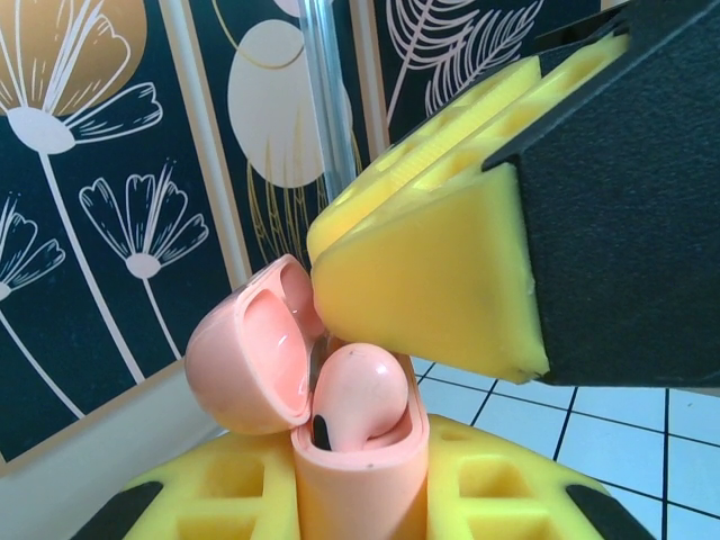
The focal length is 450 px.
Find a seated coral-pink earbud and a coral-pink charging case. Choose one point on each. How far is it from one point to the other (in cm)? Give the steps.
Seated coral-pink earbud: pixel (361, 390), depth ~ 6.6 cm
Coral-pink charging case: pixel (251, 345), depth ~ 6.2 cm
Gap in the image plane ~ 1.7 cm
Depth gap = 6.6 - 6.2 = 0.4 cm
Distance = sqrt(gap in the image plane**2 + depth gap**2) = sqrt(1.7**2 + 0.4**2) = 1.7 cm
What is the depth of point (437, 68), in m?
0.65
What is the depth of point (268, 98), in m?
0.67
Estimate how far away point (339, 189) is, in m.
0.80
